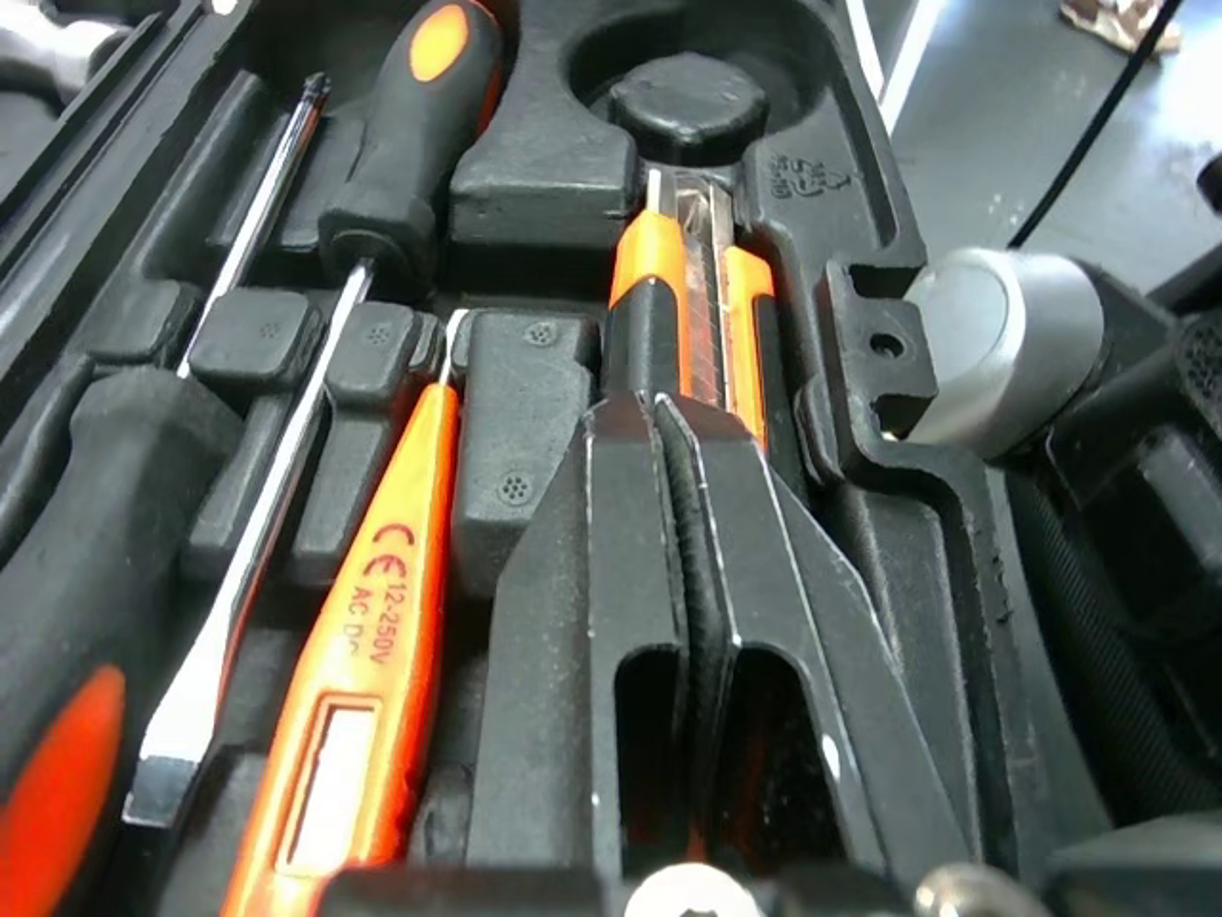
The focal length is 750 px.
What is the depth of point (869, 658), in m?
0.060
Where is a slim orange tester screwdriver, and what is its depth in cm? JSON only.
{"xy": [337, 801], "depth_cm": 7.7}
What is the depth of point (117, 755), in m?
0.087
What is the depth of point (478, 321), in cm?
12.4
